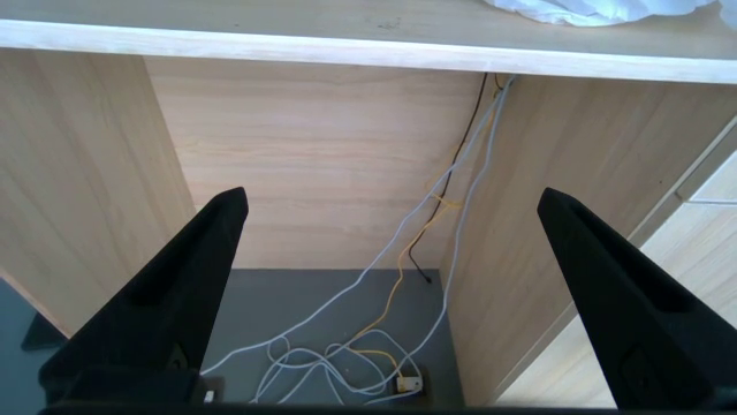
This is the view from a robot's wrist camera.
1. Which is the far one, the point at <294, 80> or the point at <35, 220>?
the point at <294, 80>
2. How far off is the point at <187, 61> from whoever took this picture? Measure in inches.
30.0 inches
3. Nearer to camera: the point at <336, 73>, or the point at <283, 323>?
the point at <336, 73>
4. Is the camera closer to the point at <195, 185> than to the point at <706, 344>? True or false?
false
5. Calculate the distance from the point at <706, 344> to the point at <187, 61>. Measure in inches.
34.5 inches
